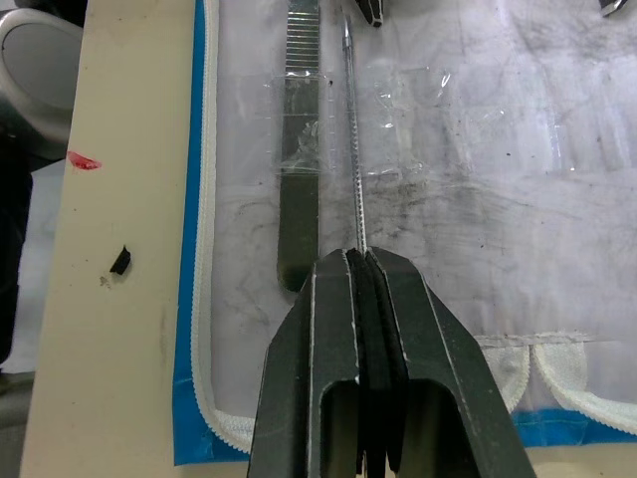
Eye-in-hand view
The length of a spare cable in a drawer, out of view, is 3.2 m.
- Depth reading at the flat ridged instrument seen at (299, 179)?
- 110 millimetres
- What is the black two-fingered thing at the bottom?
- A gripper.
- Is distance camera to the point at (490, 139) smaller than 180 millimetres?
- yes
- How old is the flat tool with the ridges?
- The photo can't show that.
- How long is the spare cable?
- 3.2 m.
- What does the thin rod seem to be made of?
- Metal.
- Is the thin metal instrument seen at (355, 149) less than 60 millimetres out from the lens?
- no
